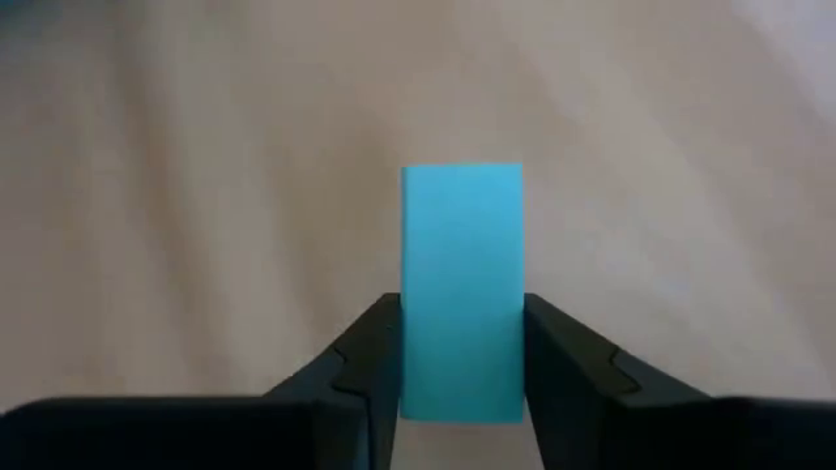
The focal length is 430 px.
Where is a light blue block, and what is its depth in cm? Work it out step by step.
Position in the image: (463, 276)
Opposite edges: (462, 165), (462, 422)
Size in pixels = 422 − 165 = 257 px
Actual size ≈ 5.9 cm
Distance from the camera = focal length × actual size ÷ size in pixels = 430 × 5.9 ÷ 257 = 9.9 cm
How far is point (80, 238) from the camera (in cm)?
17.9
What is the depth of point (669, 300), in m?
0.134
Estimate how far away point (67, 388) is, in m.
0.166
